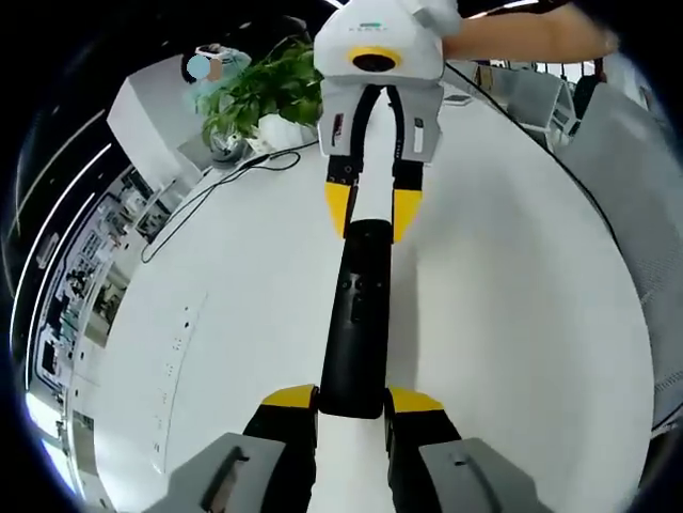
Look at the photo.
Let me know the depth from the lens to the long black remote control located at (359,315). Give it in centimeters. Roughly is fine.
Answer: 13 centimeters
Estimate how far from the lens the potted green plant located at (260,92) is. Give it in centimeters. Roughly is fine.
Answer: 35 centimeters
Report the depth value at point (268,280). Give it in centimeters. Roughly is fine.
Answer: 26 centimeters
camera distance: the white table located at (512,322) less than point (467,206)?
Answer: Yes
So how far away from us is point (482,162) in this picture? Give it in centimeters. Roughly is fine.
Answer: 28 centimeters
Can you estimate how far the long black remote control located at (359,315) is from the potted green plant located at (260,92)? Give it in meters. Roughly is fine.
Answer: 0.53 meters
